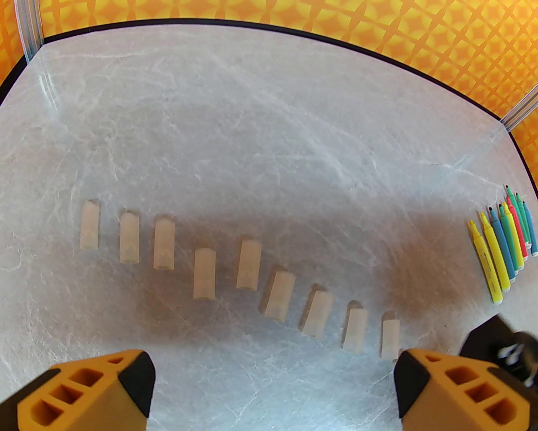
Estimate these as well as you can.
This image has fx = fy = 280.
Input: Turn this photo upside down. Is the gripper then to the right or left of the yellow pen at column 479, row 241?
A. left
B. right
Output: B.
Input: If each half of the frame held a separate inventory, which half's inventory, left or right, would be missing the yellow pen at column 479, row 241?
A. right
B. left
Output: B.
